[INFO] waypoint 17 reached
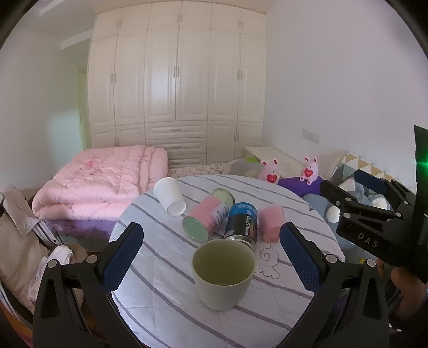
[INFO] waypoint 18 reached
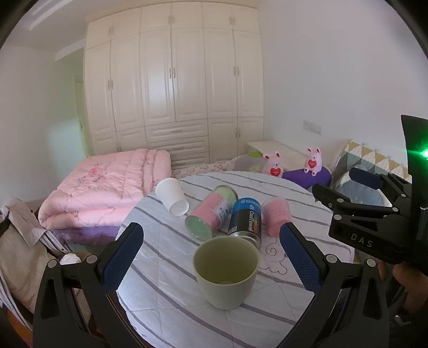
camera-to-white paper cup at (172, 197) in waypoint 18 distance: 38.3 cm.
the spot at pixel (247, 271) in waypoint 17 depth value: 18.6 cm.
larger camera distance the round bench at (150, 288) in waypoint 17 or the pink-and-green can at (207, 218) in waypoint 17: The pink-and-green can.
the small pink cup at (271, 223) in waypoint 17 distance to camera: 31.1 cm.
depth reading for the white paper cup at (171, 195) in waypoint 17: 38.7 cm.
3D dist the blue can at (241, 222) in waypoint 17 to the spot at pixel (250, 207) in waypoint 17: 5.7 cm.
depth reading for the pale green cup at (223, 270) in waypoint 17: 22.6 cm.
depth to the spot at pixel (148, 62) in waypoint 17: 151.3 cm.
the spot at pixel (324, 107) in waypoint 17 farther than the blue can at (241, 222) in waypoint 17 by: 75.8 cm.
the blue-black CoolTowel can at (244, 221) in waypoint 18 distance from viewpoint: 28.4 cm.
